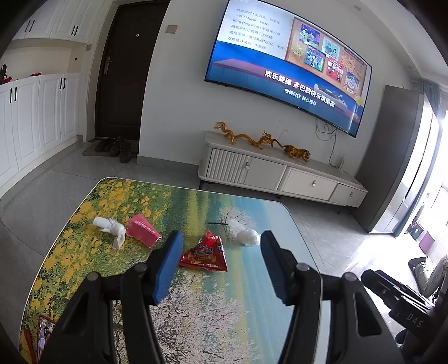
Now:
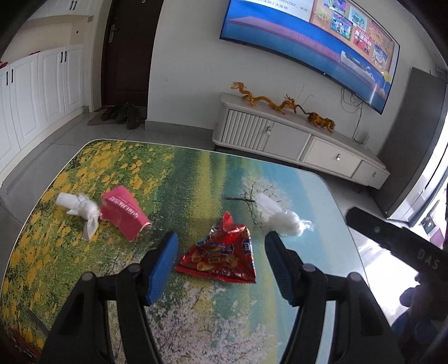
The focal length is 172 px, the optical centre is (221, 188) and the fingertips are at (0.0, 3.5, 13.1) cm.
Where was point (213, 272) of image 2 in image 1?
[201, 265]
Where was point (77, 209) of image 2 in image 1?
[110, 228]
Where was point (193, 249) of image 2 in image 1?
[188, 251]
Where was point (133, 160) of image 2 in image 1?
[142, 196]
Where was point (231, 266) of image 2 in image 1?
[212, 261]
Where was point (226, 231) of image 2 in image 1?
[207, 237]
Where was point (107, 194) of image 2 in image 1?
[132, 219]
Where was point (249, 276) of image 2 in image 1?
[223, 267]
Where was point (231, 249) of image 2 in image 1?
[211, 250]
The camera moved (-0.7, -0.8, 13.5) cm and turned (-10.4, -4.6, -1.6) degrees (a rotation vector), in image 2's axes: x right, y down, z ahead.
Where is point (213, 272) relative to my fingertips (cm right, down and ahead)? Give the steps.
Match in image 1: (201, 265)
Lens distortion: small
Corrected for the turn = (201, 265) rotated by (10.4, 4.6, 1.6) degrees = (214, 229)
Parallax in y = 229 - 272 = -43 px
Pixels from centre = 229 - 188 = 41 px
Depth = (focal length * move down - pixels from centre * move ahead) / parallax = (172 * (-0.8) - 41 * 13.5) / (-43) = (-137.6 - 553.5) / (-43) = -691.1 / (-43) = 16.1 cm
Right of the camera ~ -0.9 cm
Down from the camera ~ 8.6 cm
From the fingertips = (right, down, depth) - fingertips = (-0.9, 8.6, 16.1) - (0.0, 3.5, 13.1) = (-0.9, 5.1, 3.0) cm
Is that point where the fingertips would close? no
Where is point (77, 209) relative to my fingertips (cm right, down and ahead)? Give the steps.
Match in image 1: (110, 228)
Lens distortion: too large to triangulate
Estimated depth ~ 16.0 cm
Right of the camera ~ -18.3 cm
Down from the camera ~ 2.7 cm
From the fingertips = (right, down, depth) - fingertips = (-18.3, 2.7, 16.0) - (0.0, 3.5, 13.1) = (-18.3, -0.8, 2.9) cm
Is that point where the fingertips would close? no
